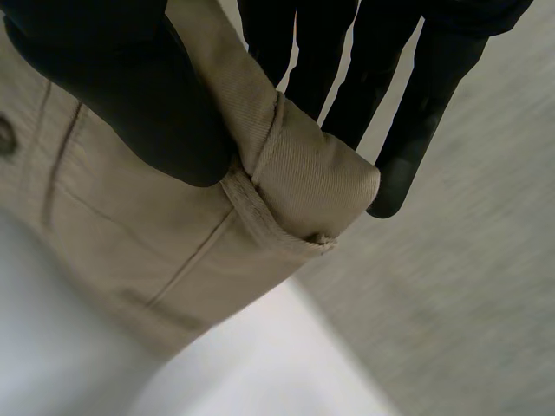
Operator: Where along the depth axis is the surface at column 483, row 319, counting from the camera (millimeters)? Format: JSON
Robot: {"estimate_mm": 565}
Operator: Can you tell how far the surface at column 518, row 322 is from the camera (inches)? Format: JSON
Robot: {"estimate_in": 21.5}
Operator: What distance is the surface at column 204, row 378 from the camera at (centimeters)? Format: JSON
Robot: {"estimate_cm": 37.7}
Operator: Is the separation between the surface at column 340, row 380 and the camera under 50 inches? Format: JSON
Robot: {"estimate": true}
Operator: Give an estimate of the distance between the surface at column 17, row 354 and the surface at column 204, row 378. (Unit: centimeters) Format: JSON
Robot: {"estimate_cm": 18.3}
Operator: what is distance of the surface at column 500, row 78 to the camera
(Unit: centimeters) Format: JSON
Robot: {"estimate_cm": 54.4}
